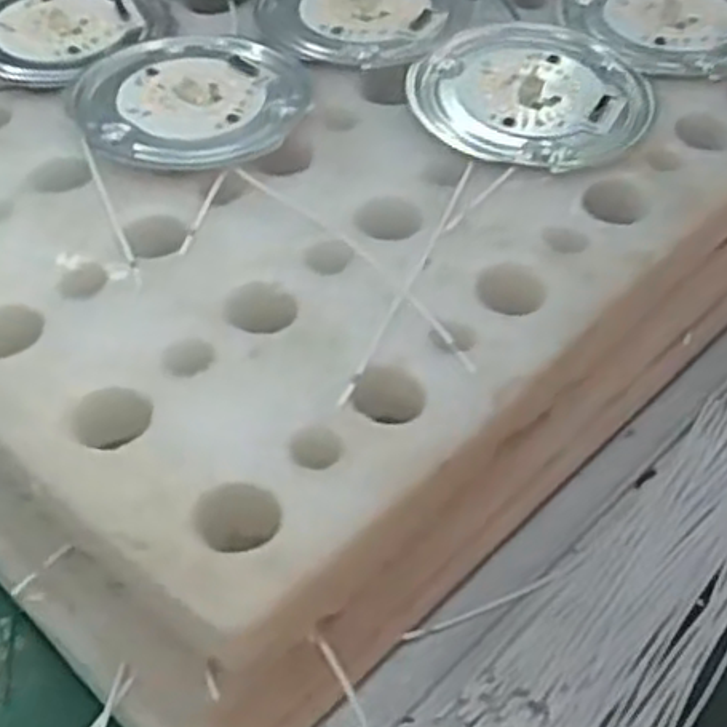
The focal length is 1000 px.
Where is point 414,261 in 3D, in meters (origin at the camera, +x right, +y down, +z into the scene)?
(0.019, -0.039, 0.380)

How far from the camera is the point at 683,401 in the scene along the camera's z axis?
1.669ft

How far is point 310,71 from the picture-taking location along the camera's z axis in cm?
46.3

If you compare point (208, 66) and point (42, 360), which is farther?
point (208, 66)

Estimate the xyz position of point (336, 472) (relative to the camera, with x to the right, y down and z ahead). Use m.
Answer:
(-0.009, 0.034, 0.315)

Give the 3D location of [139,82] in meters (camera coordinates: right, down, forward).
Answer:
(-0.100, -0.126, 0.446)

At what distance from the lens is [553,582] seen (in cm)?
44.0

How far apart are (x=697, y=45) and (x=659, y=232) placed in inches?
5.35

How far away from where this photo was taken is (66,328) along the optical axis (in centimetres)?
36.2

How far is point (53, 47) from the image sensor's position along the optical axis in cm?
47.4

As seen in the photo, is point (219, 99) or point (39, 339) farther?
point (219, 99)

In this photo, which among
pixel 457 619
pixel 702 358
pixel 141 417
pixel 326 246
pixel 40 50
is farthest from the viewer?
pixel 702 358

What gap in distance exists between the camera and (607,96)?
17.29 inches

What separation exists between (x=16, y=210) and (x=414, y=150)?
6.54 inches

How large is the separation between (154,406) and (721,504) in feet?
0.91

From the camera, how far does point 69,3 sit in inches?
19.68

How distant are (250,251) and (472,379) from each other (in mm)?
104

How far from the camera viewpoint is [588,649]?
1.372 feet

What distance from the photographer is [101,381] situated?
342 millimetres

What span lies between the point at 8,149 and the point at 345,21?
172 mm

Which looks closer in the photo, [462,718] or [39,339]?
[39,339]

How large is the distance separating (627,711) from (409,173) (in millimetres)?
234

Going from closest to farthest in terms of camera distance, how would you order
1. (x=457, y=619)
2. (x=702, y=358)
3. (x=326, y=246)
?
(x=326, y=246), (x=457, y=619), (x=702, y=358)
